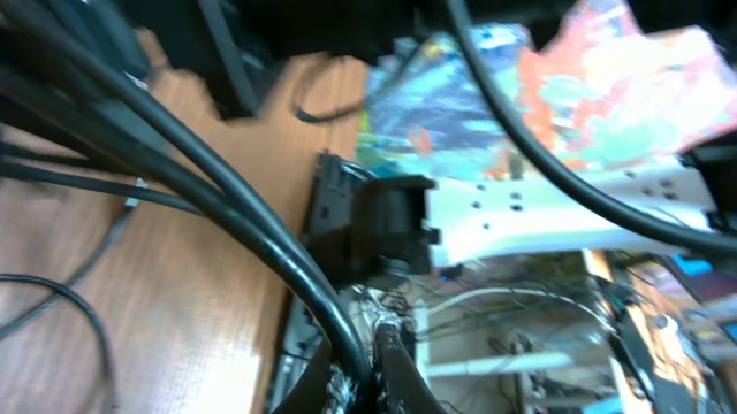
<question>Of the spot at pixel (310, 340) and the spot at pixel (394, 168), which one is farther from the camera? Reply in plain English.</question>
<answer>My answer is the spot at pixel (394, 168).</answer>
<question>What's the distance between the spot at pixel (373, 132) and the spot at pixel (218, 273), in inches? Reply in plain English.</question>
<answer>Roughly 29.7 inches in a straight line.</answer>
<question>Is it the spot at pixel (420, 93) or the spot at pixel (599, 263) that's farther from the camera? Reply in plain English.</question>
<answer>The spot at pixel (599, 263) is deeper.</answer>
